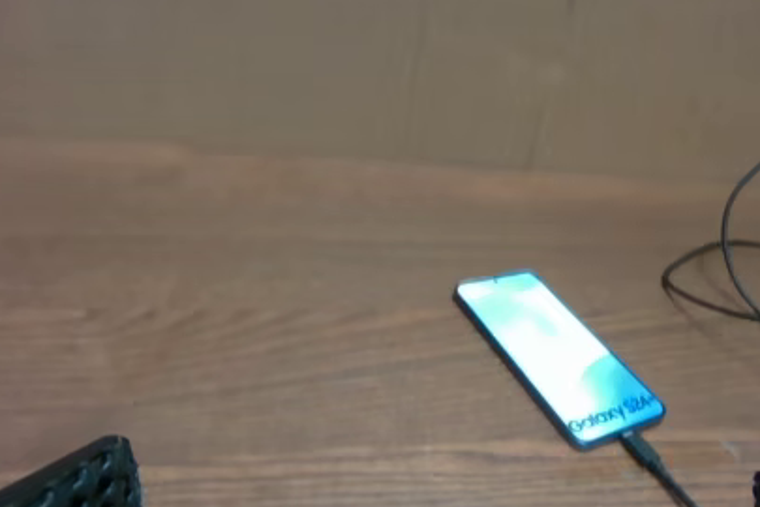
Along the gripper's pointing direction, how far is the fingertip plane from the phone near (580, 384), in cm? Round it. about 25cm
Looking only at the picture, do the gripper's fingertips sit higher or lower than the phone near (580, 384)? lower
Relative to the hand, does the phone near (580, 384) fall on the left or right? right
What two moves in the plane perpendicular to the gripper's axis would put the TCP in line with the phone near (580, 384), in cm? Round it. right by 9cm, then down by 18cm
